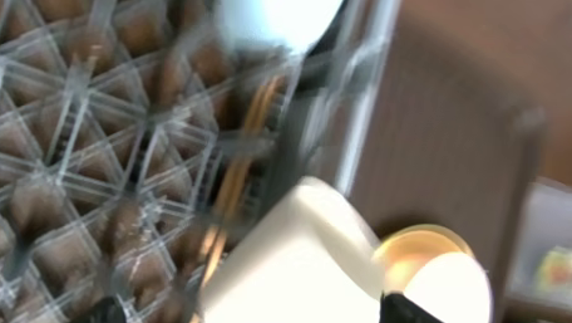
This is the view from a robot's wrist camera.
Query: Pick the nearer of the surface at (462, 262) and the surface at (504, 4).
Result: Going with the surface at (462, 262).
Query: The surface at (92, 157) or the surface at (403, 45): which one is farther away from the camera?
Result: It would be the surface at (403, 45).
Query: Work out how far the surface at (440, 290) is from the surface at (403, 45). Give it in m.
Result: Around 0.242 m.
